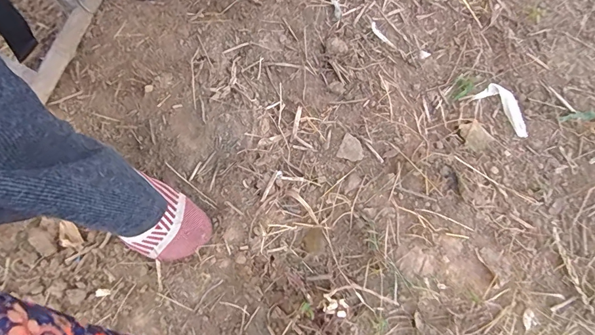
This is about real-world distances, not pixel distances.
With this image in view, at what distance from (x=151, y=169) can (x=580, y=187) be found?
24.14 inches

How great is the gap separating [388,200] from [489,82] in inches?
10.30

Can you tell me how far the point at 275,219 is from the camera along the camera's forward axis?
486mm

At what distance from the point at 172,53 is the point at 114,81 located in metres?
0.097

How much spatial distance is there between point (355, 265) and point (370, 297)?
4.2cm

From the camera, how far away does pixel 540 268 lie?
1.553ft

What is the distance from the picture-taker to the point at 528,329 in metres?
0.448

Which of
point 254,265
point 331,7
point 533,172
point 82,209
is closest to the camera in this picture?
point 82,209

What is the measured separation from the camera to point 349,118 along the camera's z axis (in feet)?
1.725

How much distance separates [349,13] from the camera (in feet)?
1.910

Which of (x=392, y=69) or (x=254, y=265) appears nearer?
(x=254, y=265)

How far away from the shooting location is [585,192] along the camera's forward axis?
0.511 metres

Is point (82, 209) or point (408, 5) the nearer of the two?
point (82, 209)

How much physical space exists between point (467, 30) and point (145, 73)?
0.503m

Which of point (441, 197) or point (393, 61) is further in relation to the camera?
point (393, 61)

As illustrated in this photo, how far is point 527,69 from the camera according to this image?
1.850 ft

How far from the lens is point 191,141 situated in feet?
1.724

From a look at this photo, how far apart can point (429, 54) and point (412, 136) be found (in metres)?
0.149

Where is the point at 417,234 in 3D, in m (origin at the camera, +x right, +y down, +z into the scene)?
(0.155, 0.086, 0.472)

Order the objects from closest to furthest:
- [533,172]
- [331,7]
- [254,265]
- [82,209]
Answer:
1. [82,209]
2. [254,265]
3. [533,172]
4. [331,7]

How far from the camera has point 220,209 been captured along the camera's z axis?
492 millimetres

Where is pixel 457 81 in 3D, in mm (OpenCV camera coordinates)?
(249, -134, 561)

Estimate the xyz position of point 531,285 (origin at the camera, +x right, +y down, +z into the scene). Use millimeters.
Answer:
(298, 150, 464)
